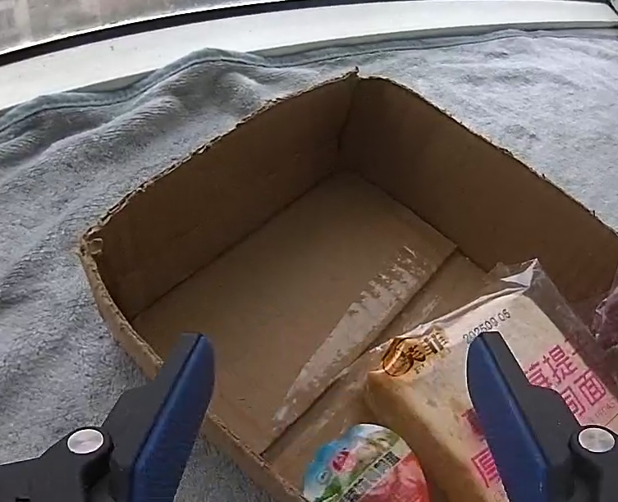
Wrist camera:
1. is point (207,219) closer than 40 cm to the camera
yep
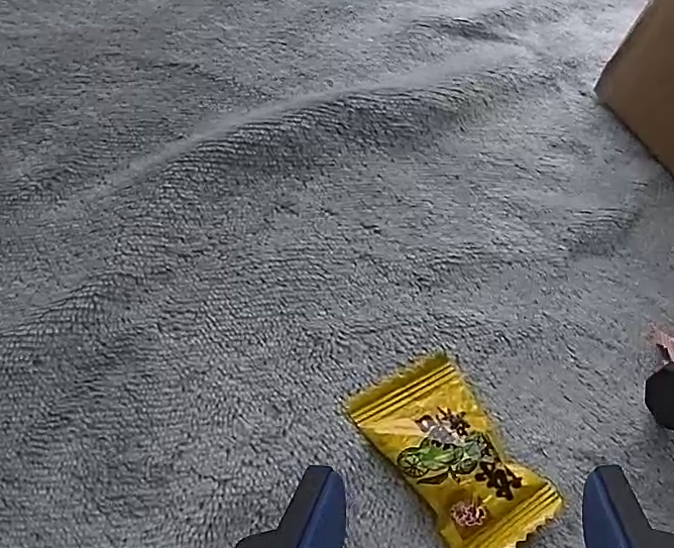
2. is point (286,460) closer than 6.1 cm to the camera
nope
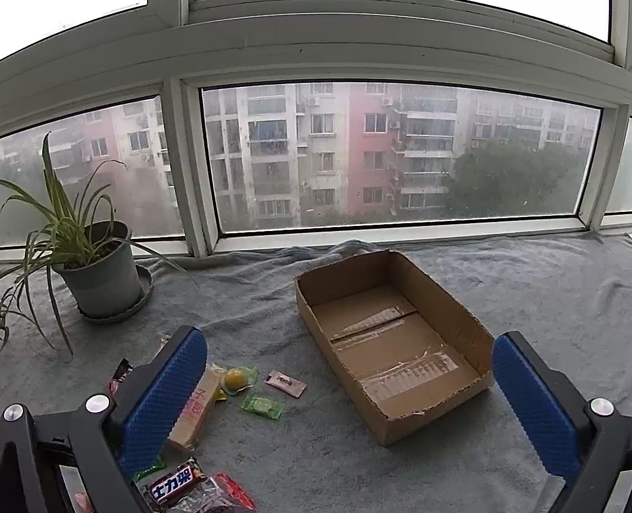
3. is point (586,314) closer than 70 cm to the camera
yep
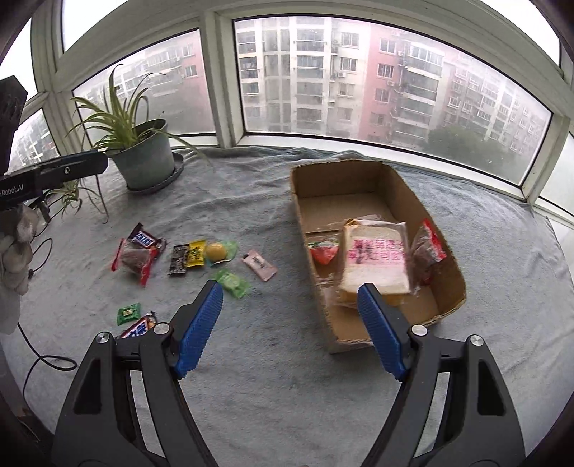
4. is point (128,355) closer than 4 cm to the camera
nope
